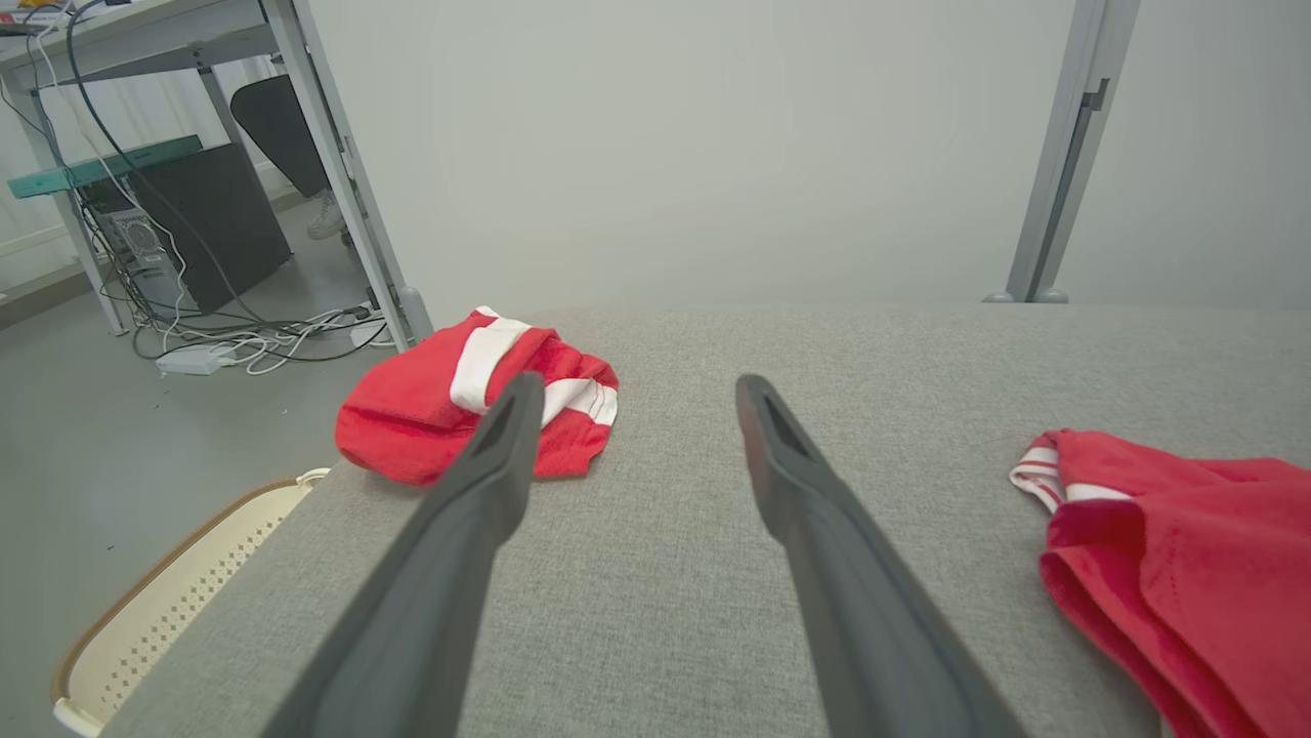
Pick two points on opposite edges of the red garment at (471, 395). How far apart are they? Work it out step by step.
Real span ≈ 16.8 cm
Endpoints: (344, 403), (617, 386)
Span in pixels = √((617 − 344)² + (403 − 386)²) = 274 px
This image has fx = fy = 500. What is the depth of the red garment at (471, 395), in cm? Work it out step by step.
Depth = focal length × real span / span in pixels = 500 × 16.8 / 274 = 30.7 cm
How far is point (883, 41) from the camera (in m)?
0.555
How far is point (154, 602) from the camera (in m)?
0.504
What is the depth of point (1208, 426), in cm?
25.2
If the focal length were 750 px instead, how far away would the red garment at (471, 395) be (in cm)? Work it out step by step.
Depth = focal length × real span / span in pixels = 750 × 16.8 / 274 = 46.0 cm
